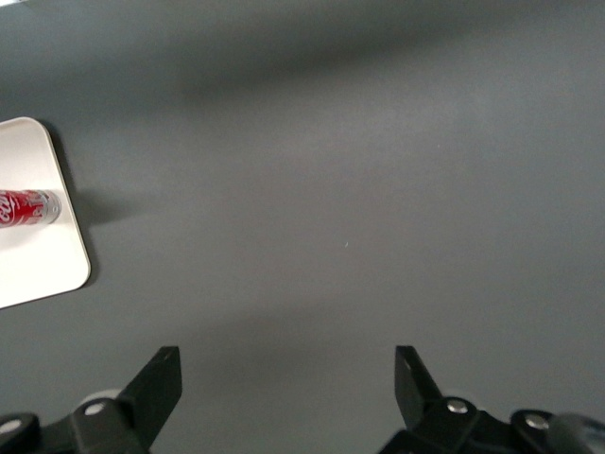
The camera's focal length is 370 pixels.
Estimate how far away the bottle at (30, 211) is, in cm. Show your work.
Actual size ≈ 4.9 cm
Opposite edges: (30, 190), (30, 224)
Apparent size = 224 - 190 = 34 px
Distance from the camera = focal length * actual size / apparent size = 370 * 4.9 / 34 = 53.3 cm
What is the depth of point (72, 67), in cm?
53.2
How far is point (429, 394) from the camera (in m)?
0.104
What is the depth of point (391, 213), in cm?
53.8
